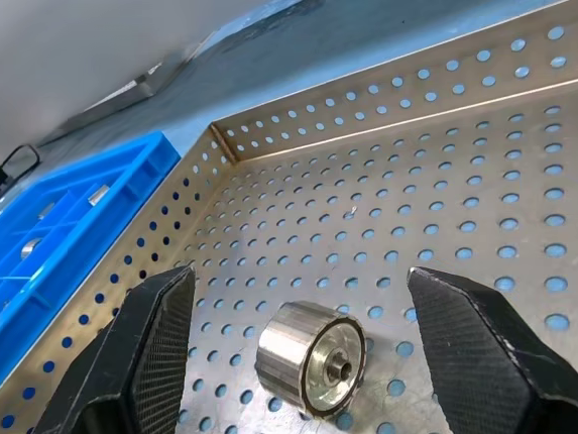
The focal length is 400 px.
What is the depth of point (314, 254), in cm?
20.4
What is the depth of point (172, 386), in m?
0.081
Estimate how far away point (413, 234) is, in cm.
17.9
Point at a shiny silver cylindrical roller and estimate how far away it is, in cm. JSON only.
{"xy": [312, 352], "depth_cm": 13.2}
